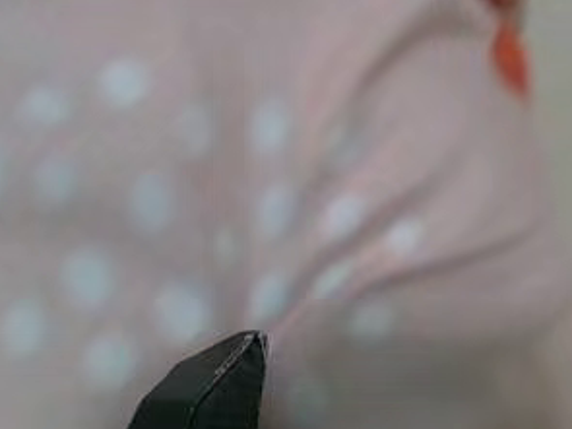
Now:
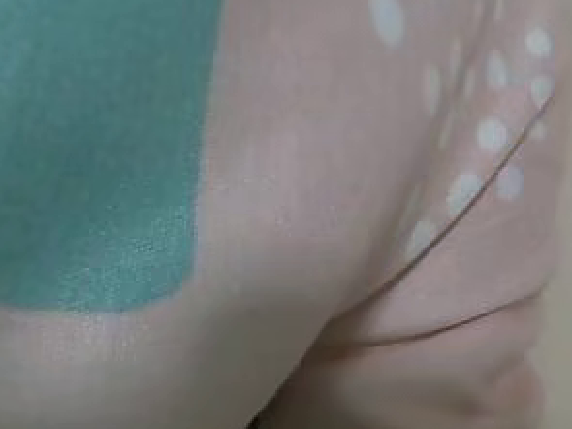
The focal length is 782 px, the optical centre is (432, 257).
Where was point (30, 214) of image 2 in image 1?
out of view
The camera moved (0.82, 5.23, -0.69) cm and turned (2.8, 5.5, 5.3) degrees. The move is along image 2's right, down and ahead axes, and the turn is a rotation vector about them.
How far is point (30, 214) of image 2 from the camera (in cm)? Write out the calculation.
Match in image 1: out of view, so can't triangulate
Depth by eye: about 5.6 cm
